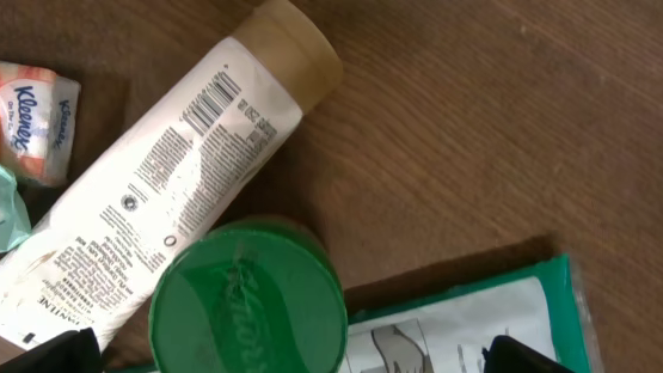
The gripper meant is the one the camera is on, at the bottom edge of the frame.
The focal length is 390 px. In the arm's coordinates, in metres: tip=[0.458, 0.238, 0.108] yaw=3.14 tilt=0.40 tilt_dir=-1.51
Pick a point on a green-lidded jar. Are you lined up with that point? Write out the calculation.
Green-lidded jar: pixel (250, 311)
Where the gripper would land: (284, 318)
Gap right in the image ≈ -0.011 m
Gap up in the image ≈ 0.002 m
Image right, in the arm's axes = (cos(yaw), sin(yaw)) = (cos(3.14), sin(3.14)) = (-1.000, 0.002)
Image up, in the arm's axes = (-sin(yaw), cos(yaw)) = (-0.002, -1.000)
Move = gap right · image right + gap up · image up = -0.011 · (-1.000, 0.002) + 0.002 · (-0.002, -1.000) = (0.011, -0.002) m
Target = tip + move = (0.458, 0.238) + (0.011, -0.002) = (0.469, 0.236) m
Length of the move = √(0.011² + (-0.002)²) = 0.011 m
Lined up (within 0.02 m)? 0.011 < 0.02, so yes
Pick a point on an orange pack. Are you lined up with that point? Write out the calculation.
Orange pack: pixel (11, 99)
Where the gripper would land: (284, 318)
Gap right in the image ≈ -0.131 m
Gap up in the image ≈ 0.085 m
Image right, in the arm's axes = (cos(yaw), sin(yaw)) = (cos(3.14), sin(3.14)) = (-1.000, 0.002)
Image up, in the arm's axes = (-sin(yaw), cos(yaw)) = (-0.002, -1.000)
Move = gap right · image right + gap up · image up = -0.131 · (-1.000, 0.002) + 0.085 · (-0.002, -1.000) = (0.131, -0.085) m
Target = tip + move = (0.458, 0.238) + (0.131, -0.085) = (0.589, 0.153) m
Length of the move = √(0.131² + (-0.085)²) = 0.156 m
Lined up (within 0.02 m)? 0.156 ≥ 0.02, so no
